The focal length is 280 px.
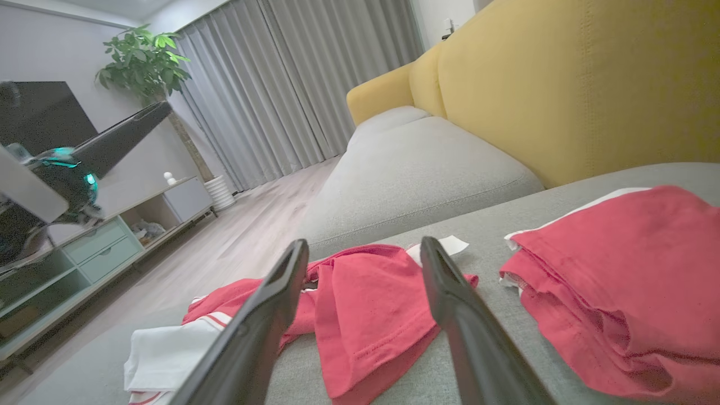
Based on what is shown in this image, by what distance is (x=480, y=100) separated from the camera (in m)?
0.854

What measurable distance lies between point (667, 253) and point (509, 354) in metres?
0.199

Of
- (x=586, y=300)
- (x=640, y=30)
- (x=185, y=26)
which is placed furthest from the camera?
(x=185, y=26)

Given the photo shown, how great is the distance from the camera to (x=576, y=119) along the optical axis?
458 millimetres

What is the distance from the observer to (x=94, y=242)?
70.01 inches

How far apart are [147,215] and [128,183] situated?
1.100 ft

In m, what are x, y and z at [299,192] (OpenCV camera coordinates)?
(-0.562, -0.301, 2.568)

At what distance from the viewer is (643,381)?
0.134 metres

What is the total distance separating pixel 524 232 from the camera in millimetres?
249

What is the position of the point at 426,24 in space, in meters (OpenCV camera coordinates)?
(0.607, -1.840, 2.504)

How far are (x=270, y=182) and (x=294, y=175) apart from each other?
48.5cm

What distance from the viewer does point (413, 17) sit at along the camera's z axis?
2974 mm

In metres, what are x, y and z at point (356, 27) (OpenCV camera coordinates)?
(-0.038, -2.202, 3.048)

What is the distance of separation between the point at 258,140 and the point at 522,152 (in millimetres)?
3564

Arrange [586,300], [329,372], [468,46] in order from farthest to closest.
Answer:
[468,46] > [329,372] > [586,300]

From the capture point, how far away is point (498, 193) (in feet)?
1.733

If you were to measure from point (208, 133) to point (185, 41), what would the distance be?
1.062m

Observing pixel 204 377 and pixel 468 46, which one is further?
pixel 468 46

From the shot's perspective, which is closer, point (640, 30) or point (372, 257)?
point (372, 257)

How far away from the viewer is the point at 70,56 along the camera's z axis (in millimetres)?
2248

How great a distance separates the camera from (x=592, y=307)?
6.03 inches

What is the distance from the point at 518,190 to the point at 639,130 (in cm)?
19.5

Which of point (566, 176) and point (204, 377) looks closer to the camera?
point (204, 377)
